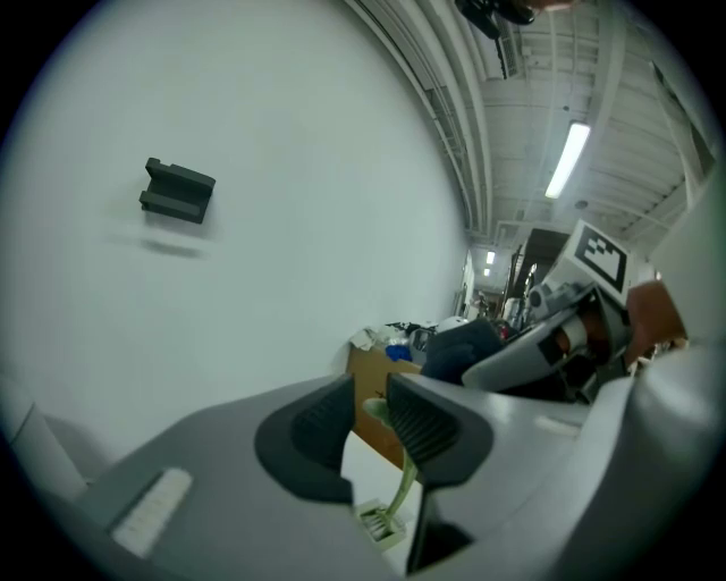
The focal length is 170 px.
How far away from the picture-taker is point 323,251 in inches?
26.18

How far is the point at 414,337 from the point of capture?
2.723ft

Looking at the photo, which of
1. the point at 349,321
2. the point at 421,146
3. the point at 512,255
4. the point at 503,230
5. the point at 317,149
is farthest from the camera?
the point at 512,255

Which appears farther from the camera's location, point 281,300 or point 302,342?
point 302,342

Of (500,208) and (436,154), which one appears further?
(500,208)

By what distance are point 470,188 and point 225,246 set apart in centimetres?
293.0

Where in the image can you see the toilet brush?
[404,488]

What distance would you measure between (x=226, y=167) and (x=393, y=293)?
1072mm

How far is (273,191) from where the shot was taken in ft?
1.503

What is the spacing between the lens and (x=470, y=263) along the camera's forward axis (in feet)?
12.814

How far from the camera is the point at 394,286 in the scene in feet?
3.802

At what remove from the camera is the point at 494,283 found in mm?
3862

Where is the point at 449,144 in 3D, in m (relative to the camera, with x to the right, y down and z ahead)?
(0.943, -1.680, 1.478)

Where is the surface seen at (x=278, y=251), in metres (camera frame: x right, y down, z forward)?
(-0.295, -0.132, 0.521)

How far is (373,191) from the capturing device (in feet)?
2.661

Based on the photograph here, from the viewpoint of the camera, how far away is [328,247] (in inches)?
26.66

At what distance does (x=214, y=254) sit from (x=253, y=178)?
251 millimetres

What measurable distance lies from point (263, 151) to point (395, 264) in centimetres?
92.3
